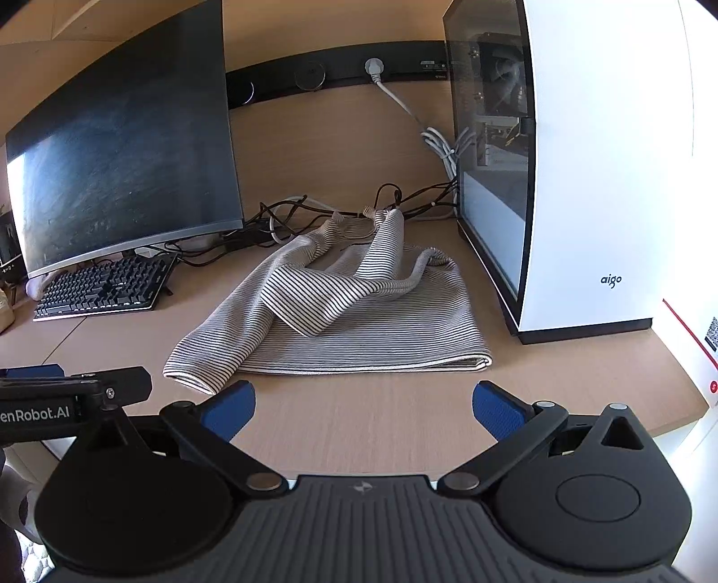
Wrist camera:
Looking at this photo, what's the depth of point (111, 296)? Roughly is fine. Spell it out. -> nineteen inches
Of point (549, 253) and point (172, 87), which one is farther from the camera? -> point (172, 87)
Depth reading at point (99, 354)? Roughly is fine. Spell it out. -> fifteen inches
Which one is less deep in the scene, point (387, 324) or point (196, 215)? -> point (387, 324)
